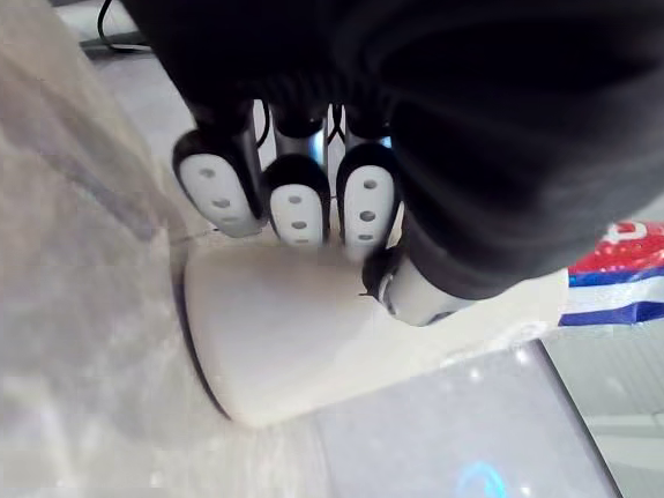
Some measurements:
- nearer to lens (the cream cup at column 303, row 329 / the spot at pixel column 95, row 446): spot at pixel column 95, row 446
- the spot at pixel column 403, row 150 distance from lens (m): 0.071
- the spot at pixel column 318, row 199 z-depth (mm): 110
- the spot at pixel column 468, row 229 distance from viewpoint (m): 0.072
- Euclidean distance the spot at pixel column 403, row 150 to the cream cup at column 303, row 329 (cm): 8.0
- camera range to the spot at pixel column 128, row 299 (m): 0.107
